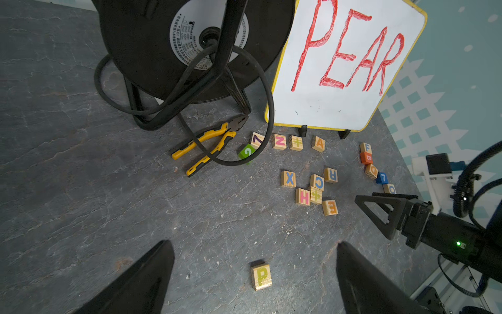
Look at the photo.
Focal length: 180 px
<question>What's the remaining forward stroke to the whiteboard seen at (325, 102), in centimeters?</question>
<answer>35.8 centimeters</answer>
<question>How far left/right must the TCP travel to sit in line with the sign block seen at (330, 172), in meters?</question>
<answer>right 0.188 meters</answer>
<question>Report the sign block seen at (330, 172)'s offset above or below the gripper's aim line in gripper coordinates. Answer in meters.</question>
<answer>down 0.146 meters</answer>
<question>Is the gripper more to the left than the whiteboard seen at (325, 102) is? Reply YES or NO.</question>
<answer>YES</answer>
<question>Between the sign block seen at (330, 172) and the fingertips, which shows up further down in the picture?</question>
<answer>the fingertips</answer>
